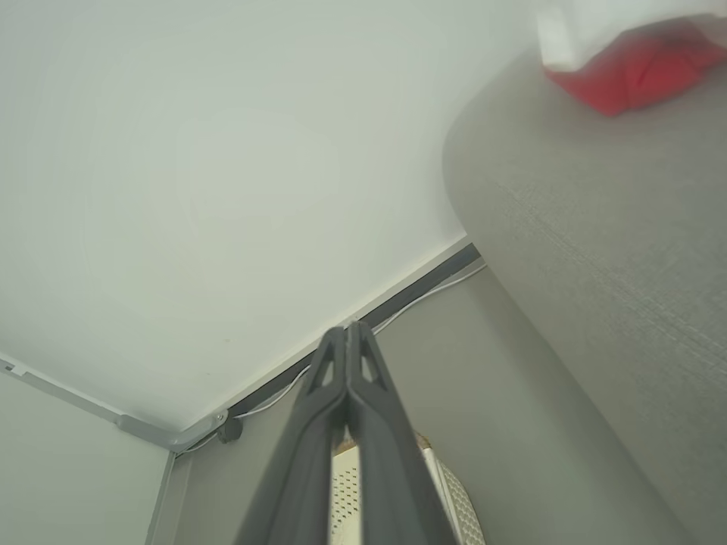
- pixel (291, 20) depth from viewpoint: 55 centimeters.
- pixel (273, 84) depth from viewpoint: 59 centimeters.
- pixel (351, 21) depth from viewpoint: 56 centimeters.
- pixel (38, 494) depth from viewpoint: 66 centimeters.
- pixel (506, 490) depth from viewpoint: 48 centimeters.
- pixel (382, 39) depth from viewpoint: 58 centimeters.
